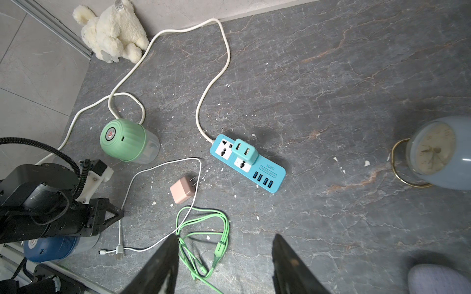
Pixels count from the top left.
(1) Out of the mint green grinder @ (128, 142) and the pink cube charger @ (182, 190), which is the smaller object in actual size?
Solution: the pink cube charger
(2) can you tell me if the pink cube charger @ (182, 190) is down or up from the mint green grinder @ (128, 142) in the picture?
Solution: down
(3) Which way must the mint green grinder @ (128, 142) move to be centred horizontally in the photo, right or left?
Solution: right
